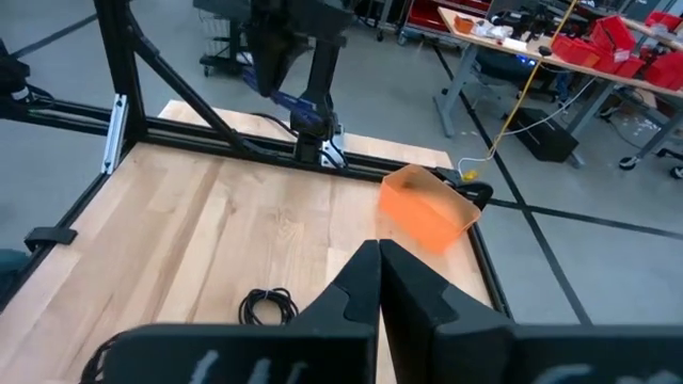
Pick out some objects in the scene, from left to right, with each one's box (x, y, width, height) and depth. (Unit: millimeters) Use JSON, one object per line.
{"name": "coiled black cable", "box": [239, 288, 60, 37], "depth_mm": 519}
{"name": "orange plastic bin", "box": [379, 164, 102, 89], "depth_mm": 774}
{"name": "orange plastic bin", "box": [454, 16, 21, 18], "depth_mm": 2304}
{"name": "black box", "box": [509, 109, 69, 53], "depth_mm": 2738}
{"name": "red plastic bin", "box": [552, 35, 48, 32], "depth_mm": 2300}
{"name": "red plastic bin", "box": [591, 16, 45, 37], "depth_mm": 2277}
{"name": "red plastic bin", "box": [593, 50, 29, 24], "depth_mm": 2298}
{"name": "red plastic bin", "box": [615, 55, 30, 23], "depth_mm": 2319}

